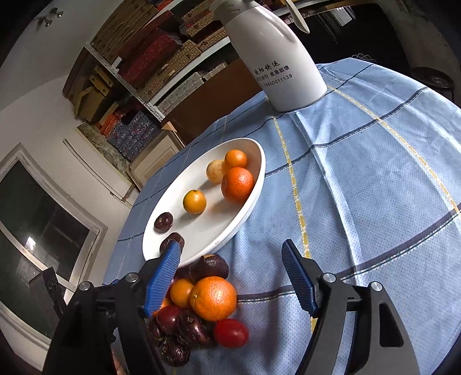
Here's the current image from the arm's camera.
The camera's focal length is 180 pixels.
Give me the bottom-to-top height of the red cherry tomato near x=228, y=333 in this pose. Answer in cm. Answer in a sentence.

I'd say 2.5 cm.

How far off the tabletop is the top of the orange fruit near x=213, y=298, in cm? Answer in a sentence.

Its top is 3.8 cm up.

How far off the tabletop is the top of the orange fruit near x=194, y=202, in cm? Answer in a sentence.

Its top is 4.1 cm up.

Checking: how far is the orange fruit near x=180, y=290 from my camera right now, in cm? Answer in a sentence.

That's 16.8 cm.

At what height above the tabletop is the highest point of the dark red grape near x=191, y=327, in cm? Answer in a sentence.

Its top is 3.9 cm up.

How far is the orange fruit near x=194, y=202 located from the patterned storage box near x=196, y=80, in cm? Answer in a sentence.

It comes to 110.5 cm.

